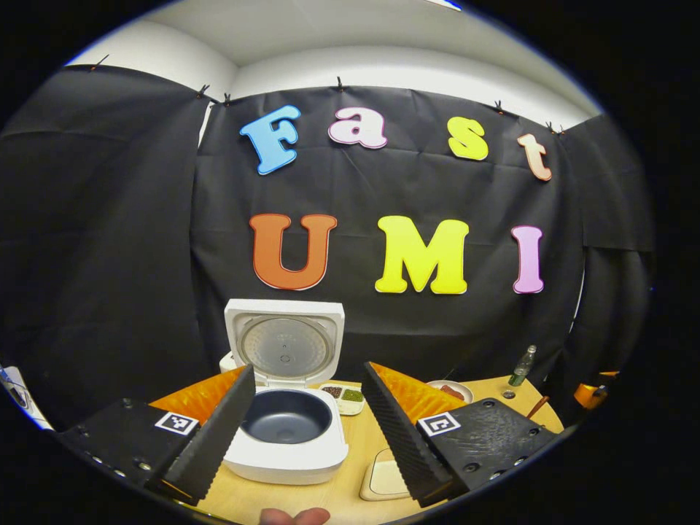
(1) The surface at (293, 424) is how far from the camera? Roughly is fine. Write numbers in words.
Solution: Three hundred eighty-nine millimetres
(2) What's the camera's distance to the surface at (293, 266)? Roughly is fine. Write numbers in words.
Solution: Seven hundred sixty millimetres
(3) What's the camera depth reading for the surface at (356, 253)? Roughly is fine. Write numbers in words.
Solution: Seven hundred fifty-six millimetres
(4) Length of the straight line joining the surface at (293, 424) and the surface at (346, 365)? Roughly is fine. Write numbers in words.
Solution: Three hundred seventy-eight millimetres
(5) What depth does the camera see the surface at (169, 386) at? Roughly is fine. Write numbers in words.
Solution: Five hundred forty-three millimetres
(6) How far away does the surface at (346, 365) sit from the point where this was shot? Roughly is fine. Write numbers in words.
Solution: Seven hundred fifty-one millimetres
